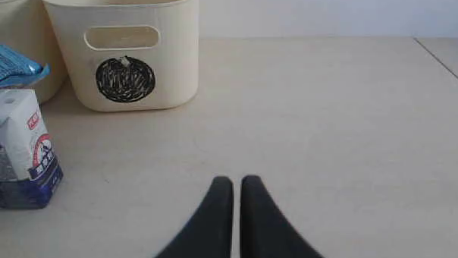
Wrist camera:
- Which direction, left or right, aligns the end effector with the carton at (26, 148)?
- left
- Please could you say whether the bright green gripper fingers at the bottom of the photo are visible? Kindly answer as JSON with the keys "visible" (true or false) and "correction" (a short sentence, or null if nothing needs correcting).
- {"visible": true, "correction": "The gripper fingers are dark, nearly black, rather than bright green."}
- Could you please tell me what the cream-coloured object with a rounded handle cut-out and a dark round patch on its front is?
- A bin or basket
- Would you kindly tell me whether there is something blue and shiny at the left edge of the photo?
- Yes, there is something blue and shiny at the left edge.
